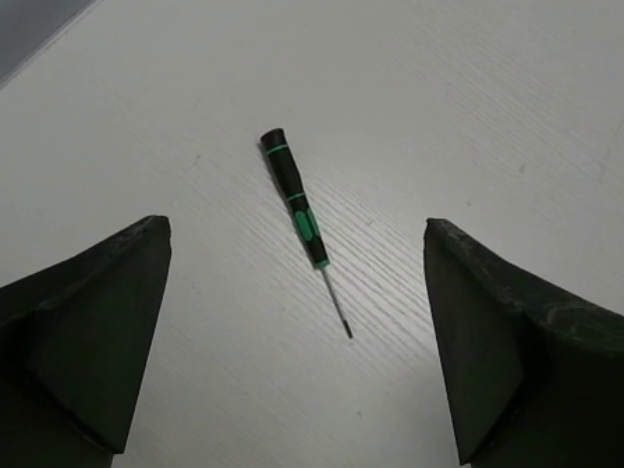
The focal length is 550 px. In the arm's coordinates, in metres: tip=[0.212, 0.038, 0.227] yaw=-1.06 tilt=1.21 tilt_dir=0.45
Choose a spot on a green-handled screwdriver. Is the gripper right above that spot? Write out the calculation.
Green-handled screwdriver: pixel (279, 156)
Where the gripper would land: (251, 299)
Offset right in the picture ≈ 0.014 m
Offset up in the picture ≈ 0.094 m
Picture right, in the arm's axes = (cos(yaw), sin(yaw)) = (cos(-1.06), sin(-1.06)) = (0.489, -0.872)
Picture up, in the arm's axes = (-sin(yaw), cos(yaw)) = (0.872, 0.489)
Move = offset right · picture right + offset up · picture up = 0.014 · (0.489, -0.872) + 0.094 · (0.872, 0.489) = (0.089, 0.034) m
Target = tip + move = (0.212, 0.038) + (0.089, 0.034) = (0.301, 0.072) m
Length of the move = √(0.089² + 0.034²) = 0.095 m
Lined up (within 0.02 m)? 0.095 ≥ 0.02, so no
